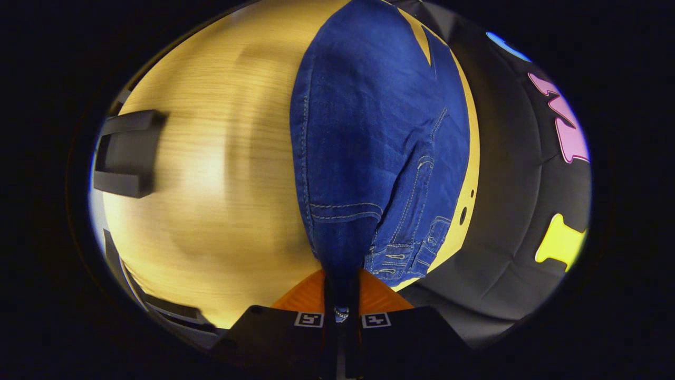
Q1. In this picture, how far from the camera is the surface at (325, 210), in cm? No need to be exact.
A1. About 12 cm.

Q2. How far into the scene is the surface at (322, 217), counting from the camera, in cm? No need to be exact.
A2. 12 cm, roughly.

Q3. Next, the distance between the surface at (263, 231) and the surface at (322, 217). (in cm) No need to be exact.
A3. I get 5 cm.

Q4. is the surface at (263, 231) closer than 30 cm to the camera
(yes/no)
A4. yes

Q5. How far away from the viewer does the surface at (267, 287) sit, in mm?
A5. Close to 122 mm.

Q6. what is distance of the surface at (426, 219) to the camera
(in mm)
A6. Maybe 227 mm.

